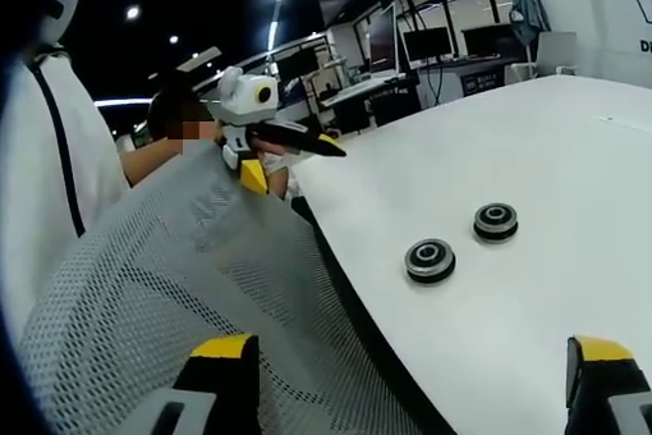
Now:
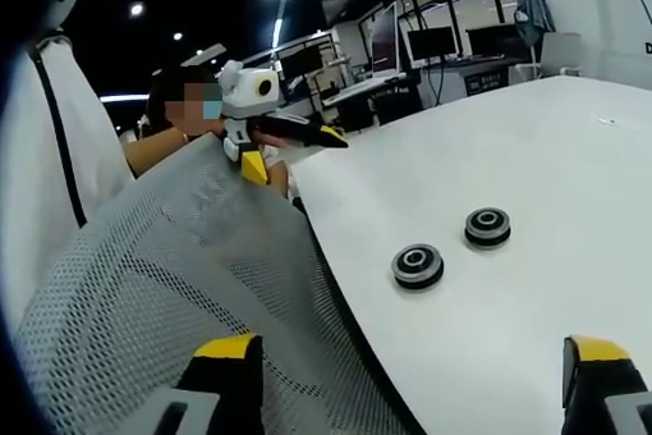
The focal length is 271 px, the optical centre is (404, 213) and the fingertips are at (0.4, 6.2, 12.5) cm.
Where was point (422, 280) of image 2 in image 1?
[435, 274]
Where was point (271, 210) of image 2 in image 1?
[270, 217]
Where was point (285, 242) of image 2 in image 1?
[283, 248]
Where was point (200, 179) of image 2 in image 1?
[198, 187]
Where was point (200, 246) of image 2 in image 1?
[198, 253]
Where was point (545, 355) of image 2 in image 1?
[549, 352]
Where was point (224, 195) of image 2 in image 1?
[222, 202]
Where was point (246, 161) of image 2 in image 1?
[245, 169]
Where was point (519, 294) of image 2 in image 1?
[528, 286]
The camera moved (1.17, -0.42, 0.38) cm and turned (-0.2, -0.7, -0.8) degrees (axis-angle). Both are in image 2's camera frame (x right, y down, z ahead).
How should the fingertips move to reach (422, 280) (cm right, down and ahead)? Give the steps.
Match in image 1: (435, 274)
Lens distortion: small
Corrected for the turn = (435, 274) rotated by (0.2, 0.7, 0.8) degrees = (437, 274)
Disparity in x = 437 - 422 = 15 px
Pixels from centre = 437 - 404 = 33 px
Depth = (focal length × move right - pixels from centre × move ahead) / disparity = (271 × 1.17 - 33 × 0.38) / 15 = (317.07 - 12.54) / 15 = 304.53 / 15 = 20.3 cm
Right of the camera = (x - centre x) × depth / focal length = (422 - 404) × 20.3 / 271 = 1.3 cm
Down from the camera = (y - centre y) × depth / focal length = (280 - 213) × 20.3 / 271 = 5.0 cm
Offset = (right, down, depth) - fingertips = (1.3, 5.0, 20.3) - (0.4, 6.2, 12.5) = (0.9, -1.2, 7.8) cm
Would closing now pinch that exact spot? no
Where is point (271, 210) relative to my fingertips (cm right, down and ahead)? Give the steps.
Match in image 1: (270, 217)
Lens distortion: too large to triangulate
Depth by eye ≈ 31.1 cm
Right of the camera ≈ -16.6 cm
Down from the camera ≈ -0.4 cm
Offset = (right, down, depth) - fingertips = (-16.6, -0.4, 31.1) - (0.4, 6.2, 12.5) = (-17.0, -6.6, 18.6) cm
Would closing now pinch that exact spot? no
